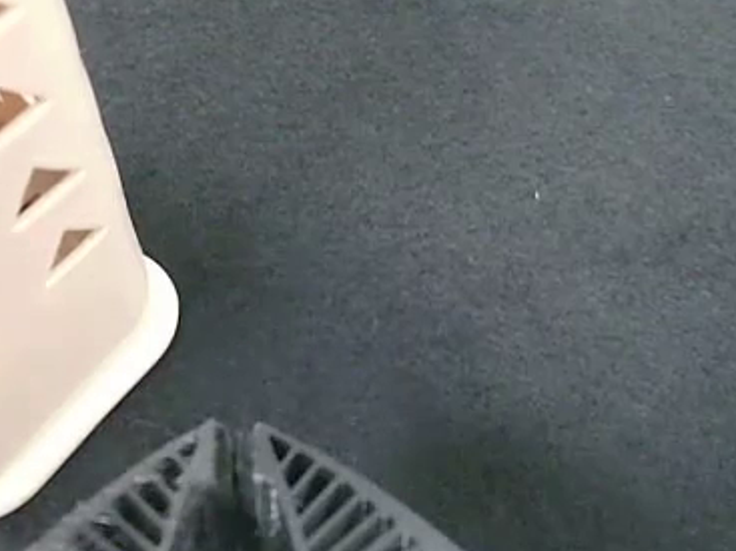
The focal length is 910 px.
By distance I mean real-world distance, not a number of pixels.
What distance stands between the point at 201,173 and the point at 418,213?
5.2cm

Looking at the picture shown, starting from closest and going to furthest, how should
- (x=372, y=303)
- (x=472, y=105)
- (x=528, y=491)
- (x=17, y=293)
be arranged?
(x=17, y=293)
(x=528, y=491)
(x=372, y=303)
(x=472, y=105)

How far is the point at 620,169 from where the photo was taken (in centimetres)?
21.6

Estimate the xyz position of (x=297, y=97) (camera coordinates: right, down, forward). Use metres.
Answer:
(-0.017, -0.044, 0.228)

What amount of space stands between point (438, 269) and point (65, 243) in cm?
8.3

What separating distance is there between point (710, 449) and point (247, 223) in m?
0.107

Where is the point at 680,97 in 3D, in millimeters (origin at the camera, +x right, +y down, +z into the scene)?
(75, -43, 228)

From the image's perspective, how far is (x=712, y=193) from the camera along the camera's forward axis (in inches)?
8.35

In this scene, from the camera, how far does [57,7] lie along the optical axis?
126 millimetres

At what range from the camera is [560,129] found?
222 millimetres

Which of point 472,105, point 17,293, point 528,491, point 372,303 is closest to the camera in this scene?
point 17,293

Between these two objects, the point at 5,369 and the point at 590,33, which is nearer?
the point at 5,369

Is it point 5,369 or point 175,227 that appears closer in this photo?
point 5,369

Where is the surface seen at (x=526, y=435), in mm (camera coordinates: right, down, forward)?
(31, 31, 179)

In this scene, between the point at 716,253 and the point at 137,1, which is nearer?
the point at 716,253

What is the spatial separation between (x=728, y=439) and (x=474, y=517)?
0.171ft

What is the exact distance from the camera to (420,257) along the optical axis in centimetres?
20.2

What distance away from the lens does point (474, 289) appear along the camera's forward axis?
0.648 feet

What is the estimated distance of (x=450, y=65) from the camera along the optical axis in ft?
0.767

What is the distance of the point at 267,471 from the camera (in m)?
0.119

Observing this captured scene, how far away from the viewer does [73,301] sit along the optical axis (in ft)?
0.518

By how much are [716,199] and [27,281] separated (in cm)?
15.0

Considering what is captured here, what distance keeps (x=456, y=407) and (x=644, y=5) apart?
0.414 ft
